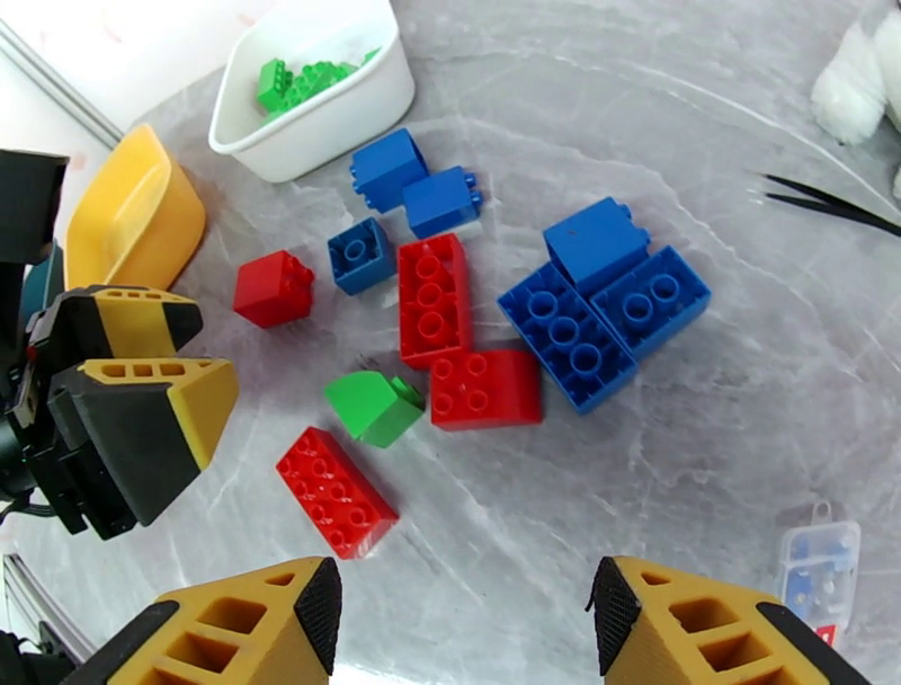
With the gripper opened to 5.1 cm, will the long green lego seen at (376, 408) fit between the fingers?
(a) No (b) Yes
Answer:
(b) Yes
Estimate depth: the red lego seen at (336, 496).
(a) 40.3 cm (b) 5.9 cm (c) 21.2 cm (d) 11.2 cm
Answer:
(c) 21.2 cm
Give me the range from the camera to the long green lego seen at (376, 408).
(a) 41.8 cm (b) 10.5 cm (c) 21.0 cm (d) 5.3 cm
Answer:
(c) 21.0 cm
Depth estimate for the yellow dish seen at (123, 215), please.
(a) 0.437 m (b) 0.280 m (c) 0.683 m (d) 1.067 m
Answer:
(a) 0.437 m
